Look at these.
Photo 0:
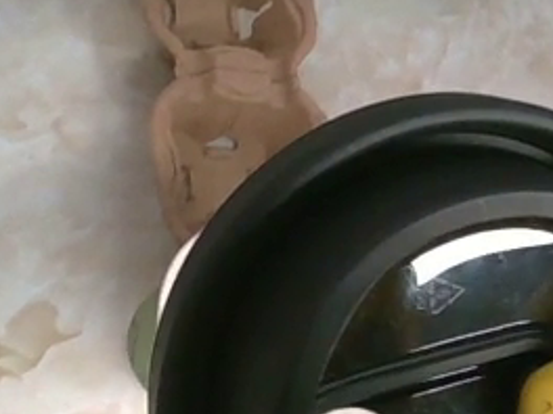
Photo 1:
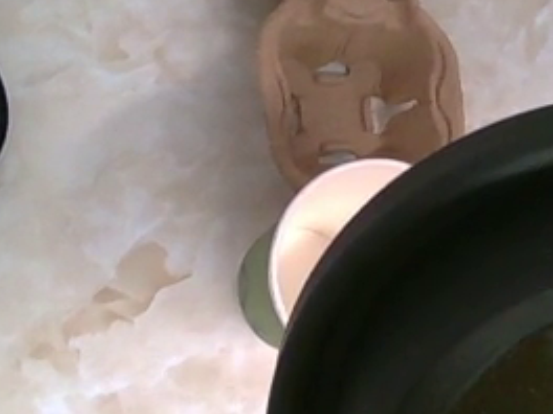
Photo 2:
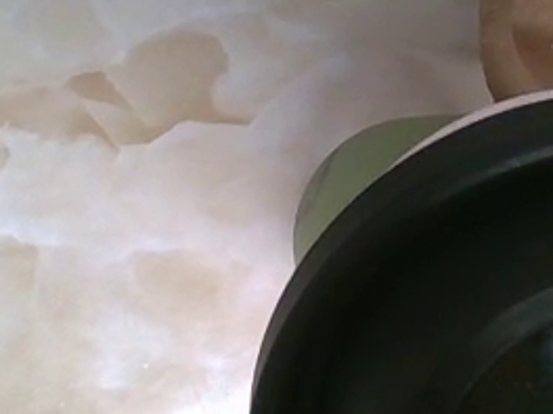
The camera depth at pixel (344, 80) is 8.8 in.
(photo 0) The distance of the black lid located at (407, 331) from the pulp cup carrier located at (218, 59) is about 14.1 in.
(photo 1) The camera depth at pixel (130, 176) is 15.9 in.
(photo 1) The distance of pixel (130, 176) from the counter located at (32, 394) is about 4.2 in.
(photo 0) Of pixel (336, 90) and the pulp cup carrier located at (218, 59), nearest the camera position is the pulp cup carrier located at (218, 59).
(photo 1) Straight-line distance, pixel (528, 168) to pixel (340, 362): 1.2 in.
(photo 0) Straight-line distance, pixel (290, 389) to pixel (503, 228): 1.3 in.
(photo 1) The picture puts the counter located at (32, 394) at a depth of 14.8 in.
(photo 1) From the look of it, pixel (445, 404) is 3.1 in from the camera.
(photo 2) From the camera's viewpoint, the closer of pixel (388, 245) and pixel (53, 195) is pixel (388, 245).
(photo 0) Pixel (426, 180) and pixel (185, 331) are 1.5 in apart.
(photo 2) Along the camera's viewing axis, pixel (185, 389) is 9.2 in out.
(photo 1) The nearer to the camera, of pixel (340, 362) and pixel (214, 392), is pixel (340, 362).
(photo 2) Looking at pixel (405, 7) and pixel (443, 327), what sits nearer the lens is pixel (443, 327).
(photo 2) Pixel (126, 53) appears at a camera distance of 8.5 in.
